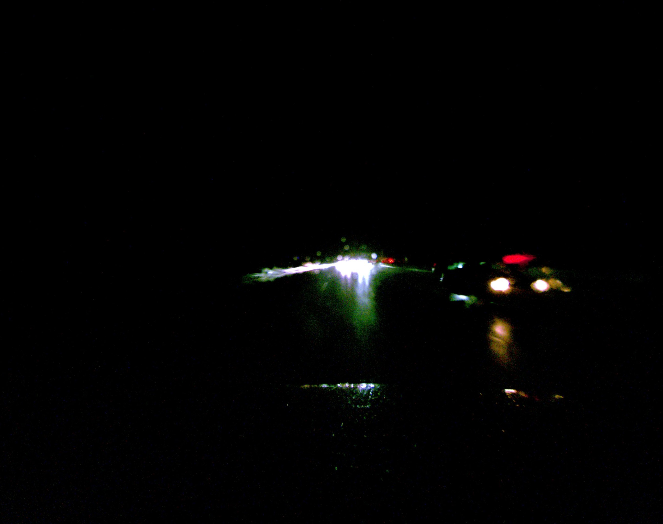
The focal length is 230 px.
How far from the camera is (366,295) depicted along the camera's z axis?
37.5 feet

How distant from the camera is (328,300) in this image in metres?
10.3

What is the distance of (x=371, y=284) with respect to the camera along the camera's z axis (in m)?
16.6

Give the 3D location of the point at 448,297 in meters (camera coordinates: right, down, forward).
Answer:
(4.68, 1.33, 9.39)

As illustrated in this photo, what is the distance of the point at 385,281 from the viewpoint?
59.6 feet

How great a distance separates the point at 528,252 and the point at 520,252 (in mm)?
1254

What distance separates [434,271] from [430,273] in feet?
0.72

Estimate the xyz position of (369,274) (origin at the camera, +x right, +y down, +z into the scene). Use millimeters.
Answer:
(4326, 1185, 27554)

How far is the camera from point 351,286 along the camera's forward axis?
50.7 feet

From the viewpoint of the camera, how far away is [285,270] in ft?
81.7

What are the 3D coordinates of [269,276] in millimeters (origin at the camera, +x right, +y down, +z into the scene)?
(-5115, 991, 18961)

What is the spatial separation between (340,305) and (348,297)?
194 centimetres

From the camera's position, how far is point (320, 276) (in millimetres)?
27289

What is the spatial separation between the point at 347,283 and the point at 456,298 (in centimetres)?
937

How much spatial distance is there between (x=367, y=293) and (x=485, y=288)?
531 centimetres

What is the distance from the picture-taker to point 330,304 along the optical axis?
935cm

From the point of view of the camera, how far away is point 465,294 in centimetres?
880
